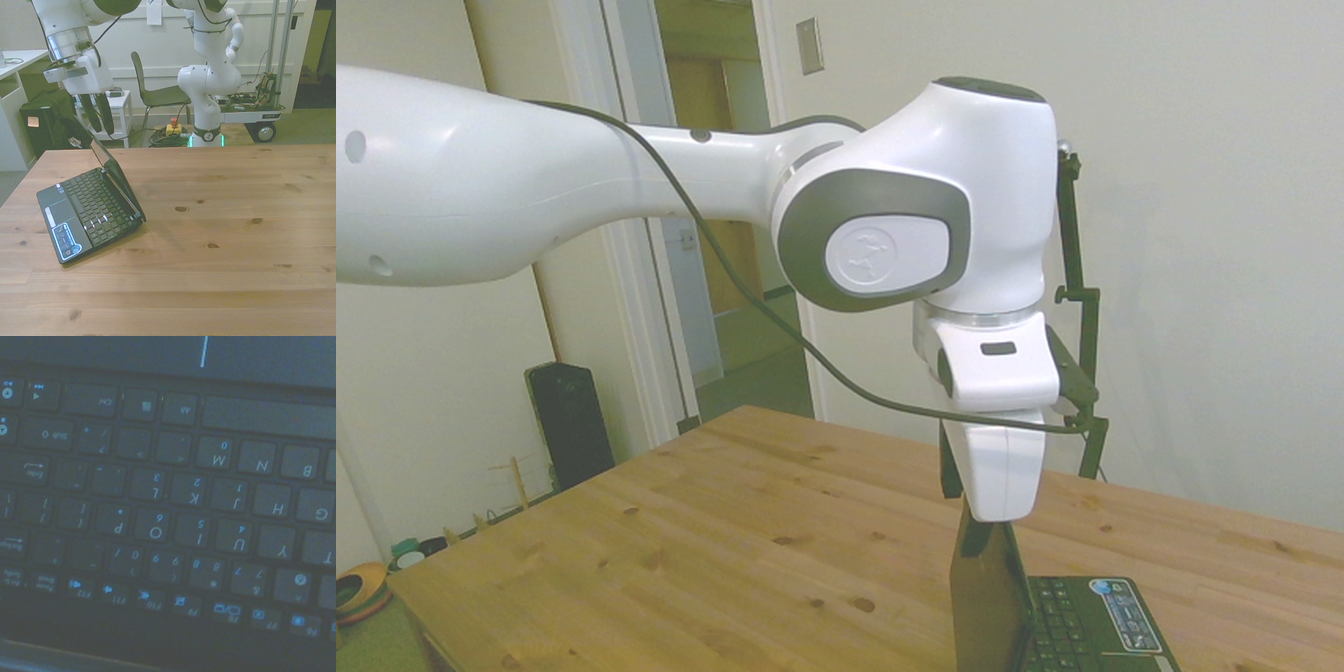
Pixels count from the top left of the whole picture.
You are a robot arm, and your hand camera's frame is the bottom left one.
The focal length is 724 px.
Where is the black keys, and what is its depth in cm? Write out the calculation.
Pixel: (218, 533)
Opposite edges: (216, 535), (248, 538)
Size in pixels = √((248 - 216)² + (538 - 535)²) = 32 px
Physical size ≈ 1.4 cm
Depth = focal length × physical size / size in pixels = 724 × 1.4 / 32 = 31.7 cm
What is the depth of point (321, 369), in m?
0.321
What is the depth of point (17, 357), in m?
0.349
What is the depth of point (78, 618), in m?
0.337
